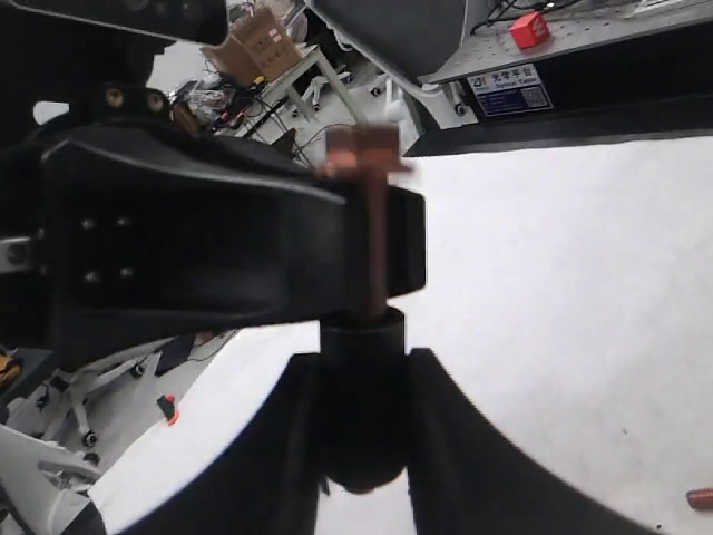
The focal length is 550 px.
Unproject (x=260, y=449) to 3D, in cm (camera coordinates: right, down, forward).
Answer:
(-1.6, 3.2, 8.5)

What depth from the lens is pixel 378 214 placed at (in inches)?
4.09

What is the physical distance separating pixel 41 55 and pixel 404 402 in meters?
0.155

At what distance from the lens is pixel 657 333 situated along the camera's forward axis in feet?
1.168

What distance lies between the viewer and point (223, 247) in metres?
0.109

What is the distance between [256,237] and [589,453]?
29.5cm

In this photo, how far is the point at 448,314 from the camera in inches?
19.11

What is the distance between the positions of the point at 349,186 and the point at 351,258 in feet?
0.044

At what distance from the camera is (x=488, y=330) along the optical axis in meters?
0.443

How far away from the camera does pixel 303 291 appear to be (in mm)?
105

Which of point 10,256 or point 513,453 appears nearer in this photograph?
point 513,453

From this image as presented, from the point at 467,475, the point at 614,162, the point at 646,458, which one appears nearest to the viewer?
the point at 467,475

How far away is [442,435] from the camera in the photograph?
9.0 centimetres

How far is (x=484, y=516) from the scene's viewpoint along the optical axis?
2.74 inches

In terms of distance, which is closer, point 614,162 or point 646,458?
point 646,458

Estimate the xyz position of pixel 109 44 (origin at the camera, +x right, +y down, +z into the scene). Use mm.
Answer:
(-84, -66, 182)

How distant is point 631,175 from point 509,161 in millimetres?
152
